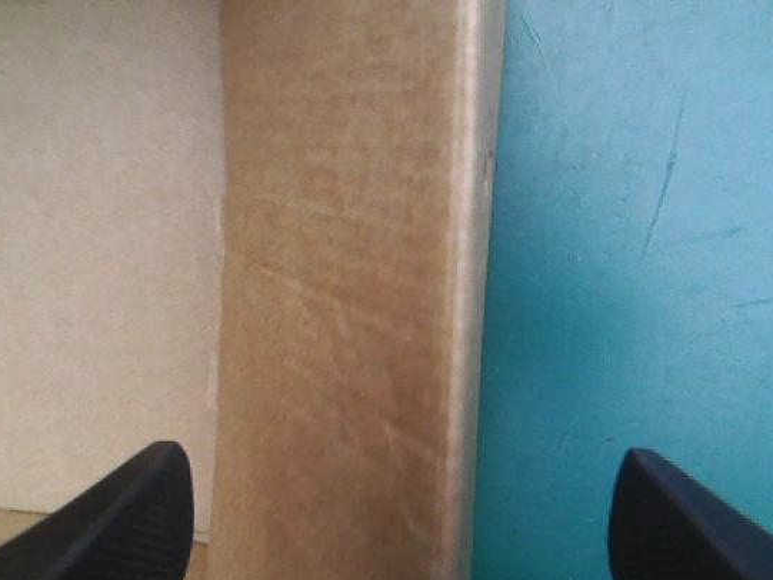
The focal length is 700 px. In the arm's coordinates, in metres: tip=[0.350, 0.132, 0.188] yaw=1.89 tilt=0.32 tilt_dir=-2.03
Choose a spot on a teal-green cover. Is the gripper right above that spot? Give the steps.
Teal-green cover: at (670, 313)
Going straight down, the gripper lands at: (401, 495)
Error right in the image ≈ 0.056 m
Error up in the image ≈ 0.020 m
Image right, in the arm's axes = (cos(yaw), sin(yaw)) = (cos(1.89), sin(1.89)) = (-0.314, 0.949)
Image up, in the arm's axes = (-sin(yaw), cos(yaw)) = (-0.949, -0.314)
Move = error right × image right + error up × image up = 0.056 × (-0.314, 0.949) + 0.020 × (-0.949, -0.314) = (-0.037, 0.047) m
Goal = tip + move = (0.350, 0.132) + (-0.037, 0.047) = (0.313, 0.179) m
Distance to move = √((-0.037)² + 0.047²) = 0.060 m
Lined up (within 0.02 m)? 0.060 ≥ 0.02, so no
